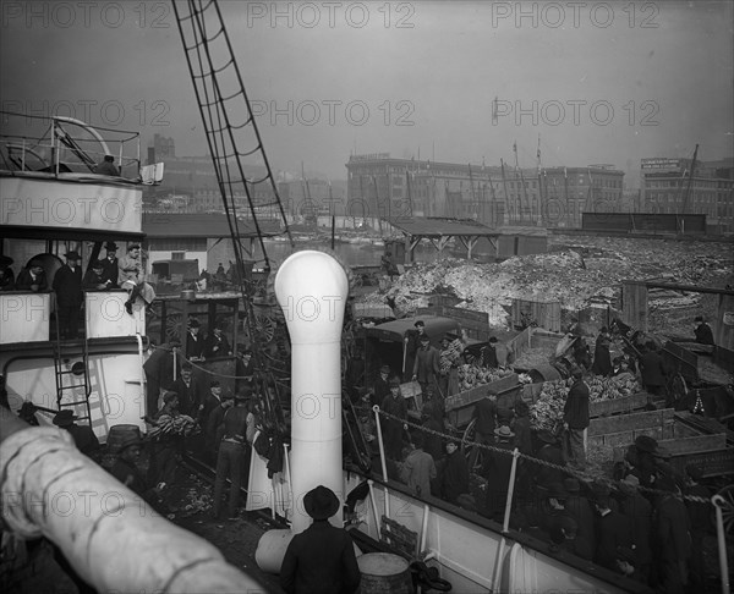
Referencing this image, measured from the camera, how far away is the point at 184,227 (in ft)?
112

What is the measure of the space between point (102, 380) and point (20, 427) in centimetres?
674

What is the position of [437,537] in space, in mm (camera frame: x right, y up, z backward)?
(699, -2388, -6301)

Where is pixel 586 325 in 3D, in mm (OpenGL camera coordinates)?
(6615, -866, -19109)

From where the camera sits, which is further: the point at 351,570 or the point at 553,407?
the point at 553,407

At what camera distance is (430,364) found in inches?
504

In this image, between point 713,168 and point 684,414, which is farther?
point 713,168

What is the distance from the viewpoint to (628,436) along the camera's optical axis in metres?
10.2

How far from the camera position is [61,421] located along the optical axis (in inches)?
299

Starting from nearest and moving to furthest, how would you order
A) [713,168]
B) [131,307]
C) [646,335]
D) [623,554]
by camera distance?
[623,554]
[131,307]
[646,335]
[713,168]

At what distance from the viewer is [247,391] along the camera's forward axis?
8.25 m

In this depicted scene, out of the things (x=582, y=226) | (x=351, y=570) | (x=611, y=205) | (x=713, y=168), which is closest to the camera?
(x=351, y=570)

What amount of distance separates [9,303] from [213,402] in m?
3.23

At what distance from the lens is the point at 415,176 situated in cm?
7569

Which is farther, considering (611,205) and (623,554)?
(611,205)

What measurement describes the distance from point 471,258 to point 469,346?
19701mm

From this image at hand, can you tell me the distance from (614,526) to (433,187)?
230 ft

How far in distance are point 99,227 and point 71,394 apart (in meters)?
2.67

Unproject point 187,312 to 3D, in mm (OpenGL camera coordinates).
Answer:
(-4874, -416, -17250)

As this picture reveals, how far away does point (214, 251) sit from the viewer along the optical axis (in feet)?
110

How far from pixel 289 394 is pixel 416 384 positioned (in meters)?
4.78

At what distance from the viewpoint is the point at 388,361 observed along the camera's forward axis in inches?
609

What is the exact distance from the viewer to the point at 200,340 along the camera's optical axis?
1355 centimetres
